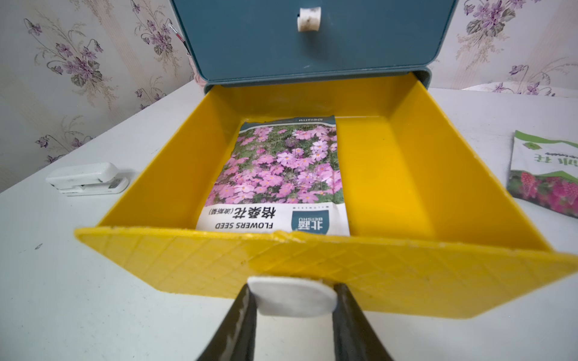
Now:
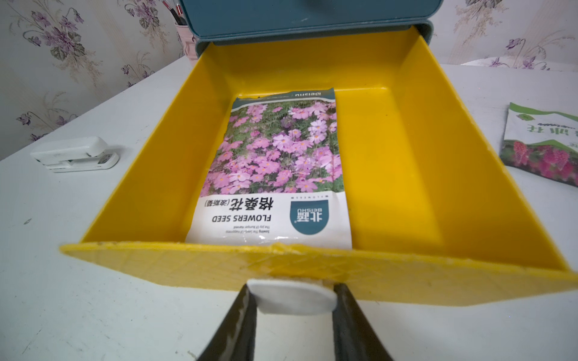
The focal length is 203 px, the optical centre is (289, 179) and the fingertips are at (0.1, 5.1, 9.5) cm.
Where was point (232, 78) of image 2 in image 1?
[240, 107]
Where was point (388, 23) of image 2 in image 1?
[387, 69]
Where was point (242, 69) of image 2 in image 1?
[249, 101]
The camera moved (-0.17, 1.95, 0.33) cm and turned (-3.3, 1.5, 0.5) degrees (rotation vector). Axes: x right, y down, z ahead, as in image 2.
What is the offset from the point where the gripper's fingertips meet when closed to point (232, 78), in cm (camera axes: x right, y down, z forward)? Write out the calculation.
Same point in image 1: (240, 107)
Lens distortion: small, but non-square pixels can throw off triangulation
Depth by eye ≈ 21.5 cm
Right of the camera ≈ -6.1 cm
Down from the camera ≈ -9.9 cm
From the fingertips = (right, down, depth) - fingertips = (-6.1, -9.9, 21.5) - (0.1, 5.1, 9.5) = (-6.2, -15.0, 12.0) cm
Between the fingers? no
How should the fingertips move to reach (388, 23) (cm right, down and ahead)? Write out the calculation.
Same point in image 1: (387, 69)
Lens distortion: small
Corrected for the turn = (387, 69) rotated by (3.3, -1.5, -0.5) degrees = (383, 54)
Parallax in y = 54 - 23 = 31 px
Pixels from centre = 54 - 179 = -125 px
Depth = (focal length * move down - pixels from centre * move ahead) / parallax = (203 * 1.95 - (-125) * 0.33) / 31 = (395.85 - (-41.25)) / 31 = 437.1 / 31 = 14.1 cm
Right of the camera ≈ 6.9 cm
Down from the camera ≈ -10.2 cm
From the fingertips = (right, down, depth) - fingertips = (6.9, -10.2, 14.1) - (0.1, 5.1, 9.5) = (6.8, -15.3, 4.6) cm
Between the fingers? no
